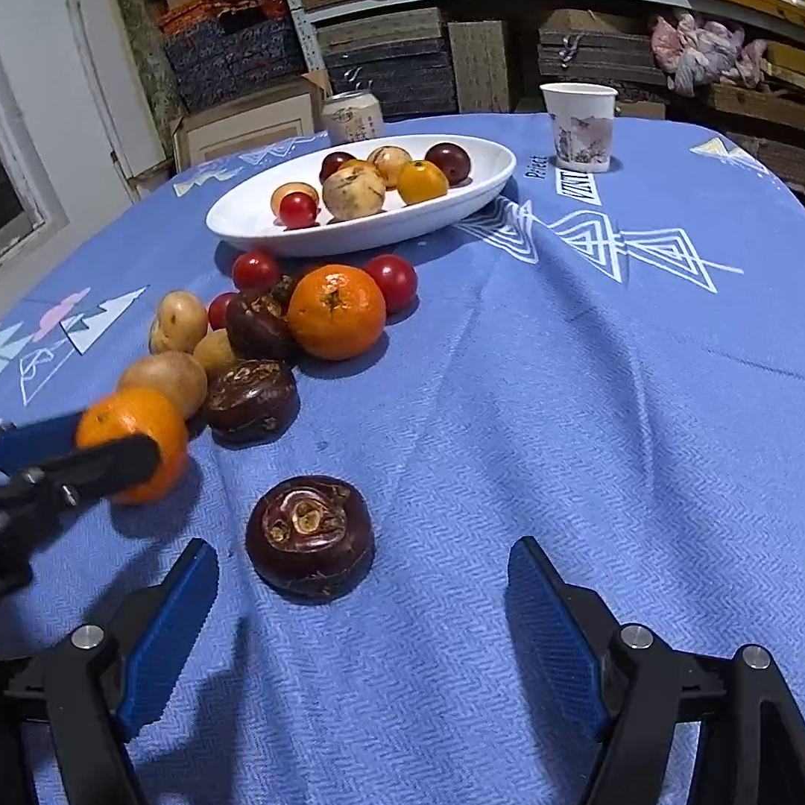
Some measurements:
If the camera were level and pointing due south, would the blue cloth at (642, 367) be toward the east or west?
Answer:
west
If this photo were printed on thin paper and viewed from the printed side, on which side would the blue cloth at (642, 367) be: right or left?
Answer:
right
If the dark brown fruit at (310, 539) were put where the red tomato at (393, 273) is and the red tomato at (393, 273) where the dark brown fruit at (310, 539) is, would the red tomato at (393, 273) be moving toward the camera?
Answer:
yes
